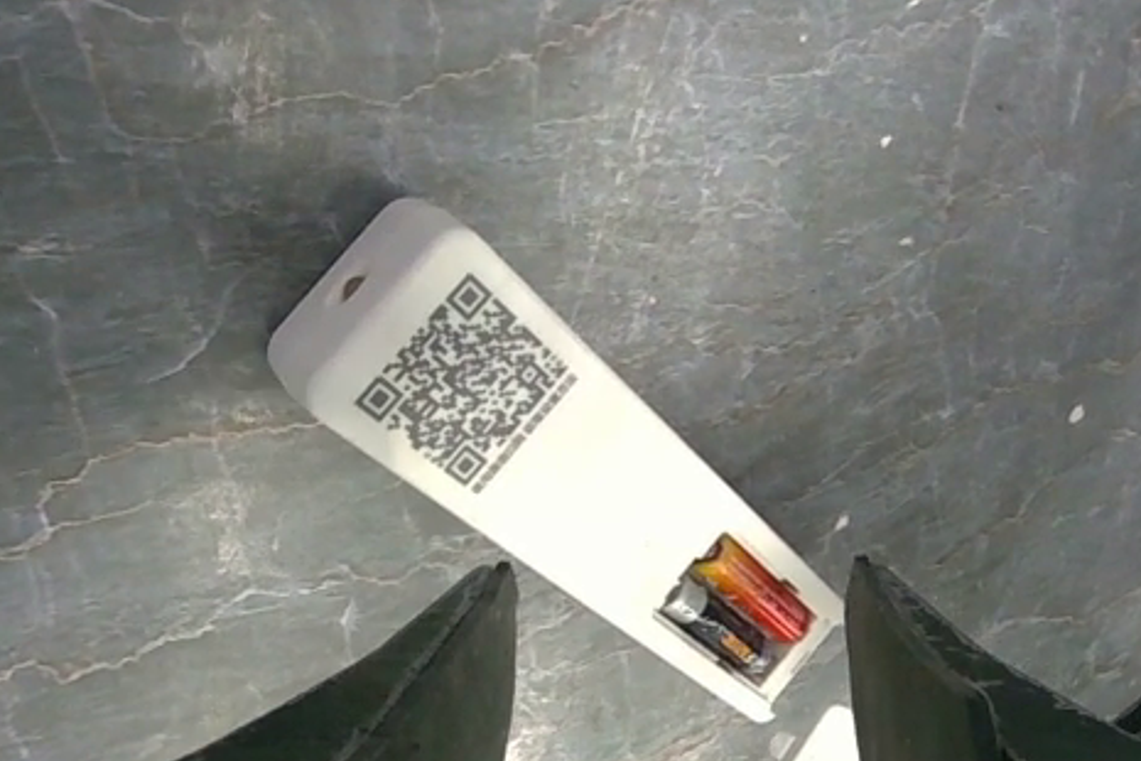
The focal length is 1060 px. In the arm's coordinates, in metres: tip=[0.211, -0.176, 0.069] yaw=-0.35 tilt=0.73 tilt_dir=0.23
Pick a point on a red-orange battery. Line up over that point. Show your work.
Red-orange battery: at (727, 570)
Going straight down, the gripper lands at: (541, 476)
Error right in the picture ≈ 0.043 m
Error up in the picture ≈ -0.039 m
Picture right, in the arm's axes = (cos(yaw), sin(yaw)) = (cos(-0.35), sin(-0.35)) = (0.939, -0.343)
Picture up, in the arm's axes = (-sin(yaw), cos(yaw)) = (0.343, 0.939)
Move = error right × picture right + error up × picture up = 0.043 × (0.939, -0.343) + (-0.039) × (0.343, 0.939) = (0.027, -0.051) m
New position = tip + move = (0.211, -0.176) + (0.027, -0.051) = (0.238, -0.227) m
Length of the move = √(0.027² + (-0.051)²) = 0.058 m
Lined up before the move (within 0.02 m)? 0.058 ≥ 0.02, so no
